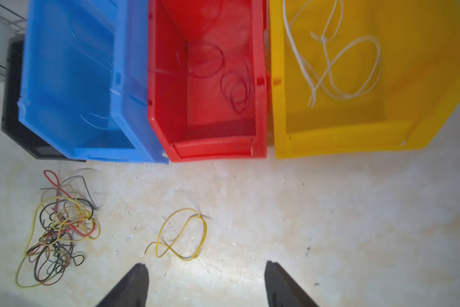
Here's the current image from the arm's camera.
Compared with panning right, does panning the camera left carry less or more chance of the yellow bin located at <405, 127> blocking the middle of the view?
less
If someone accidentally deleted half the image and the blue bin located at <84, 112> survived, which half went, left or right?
right
